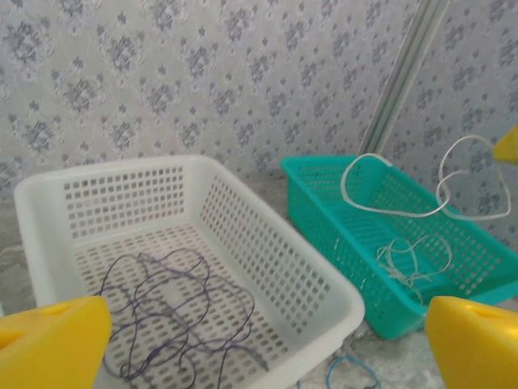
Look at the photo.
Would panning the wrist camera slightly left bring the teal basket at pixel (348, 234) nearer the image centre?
No.
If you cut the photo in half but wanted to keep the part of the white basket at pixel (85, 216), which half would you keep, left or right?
Left.
